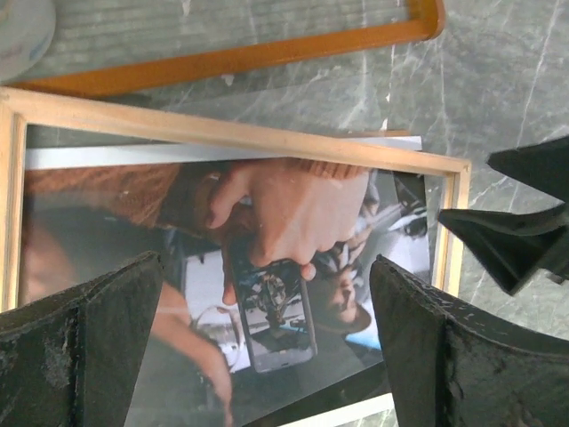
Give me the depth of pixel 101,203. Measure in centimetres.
approximately 32.0 cm

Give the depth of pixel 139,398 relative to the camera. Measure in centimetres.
approximately 33.2 cm

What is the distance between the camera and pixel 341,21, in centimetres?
approximately 40.5 cm

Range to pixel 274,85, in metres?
approximately 0.379 m

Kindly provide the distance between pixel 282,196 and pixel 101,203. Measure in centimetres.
approximately 16.3 cm

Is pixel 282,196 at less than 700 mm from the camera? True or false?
true

